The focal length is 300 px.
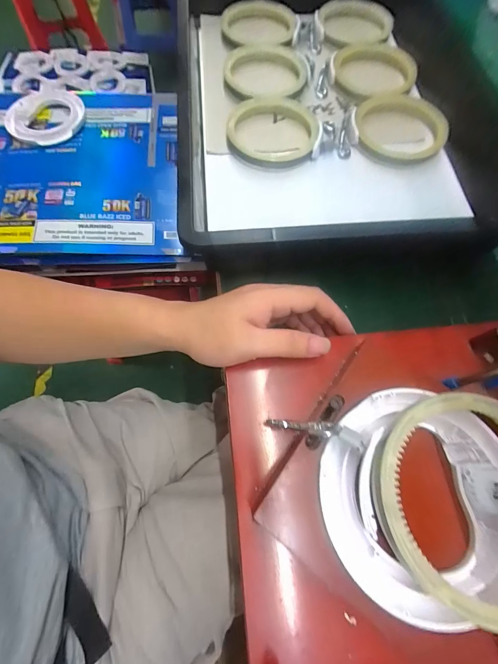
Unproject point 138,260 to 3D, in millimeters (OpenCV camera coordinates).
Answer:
(-178, -114, 479)

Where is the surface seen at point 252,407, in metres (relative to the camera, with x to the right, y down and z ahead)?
(0.003, 0.062, 0.244)

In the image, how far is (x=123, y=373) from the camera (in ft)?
3.54

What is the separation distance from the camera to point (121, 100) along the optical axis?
578mm

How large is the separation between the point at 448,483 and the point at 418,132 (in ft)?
1.46

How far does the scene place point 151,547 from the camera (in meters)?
0.35

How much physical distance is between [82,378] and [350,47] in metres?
1.12

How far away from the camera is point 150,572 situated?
338 mm

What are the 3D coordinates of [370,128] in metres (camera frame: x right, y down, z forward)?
(0.171, -0.286, 0.419)

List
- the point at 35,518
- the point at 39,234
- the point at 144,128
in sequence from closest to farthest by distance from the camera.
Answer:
1. the point at 35,518
2. the point at 39,234
3. the point at 144,128

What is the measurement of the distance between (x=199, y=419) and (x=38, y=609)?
238mm

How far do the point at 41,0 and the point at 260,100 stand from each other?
5.287 feet

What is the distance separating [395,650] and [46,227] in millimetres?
608

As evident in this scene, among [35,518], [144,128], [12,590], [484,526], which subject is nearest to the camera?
[484,526]

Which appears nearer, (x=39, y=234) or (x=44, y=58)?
(x=39, y=234)

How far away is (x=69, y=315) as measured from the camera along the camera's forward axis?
26.7cm

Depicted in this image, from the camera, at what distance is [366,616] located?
0.20m

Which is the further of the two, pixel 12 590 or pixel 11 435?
pixel 11 435

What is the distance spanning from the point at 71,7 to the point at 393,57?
152.0 centimetres

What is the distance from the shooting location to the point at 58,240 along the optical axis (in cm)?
46.0

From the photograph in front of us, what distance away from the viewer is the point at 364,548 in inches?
7.20

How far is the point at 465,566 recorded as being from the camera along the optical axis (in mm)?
181

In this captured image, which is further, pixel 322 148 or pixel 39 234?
pixel 39 234
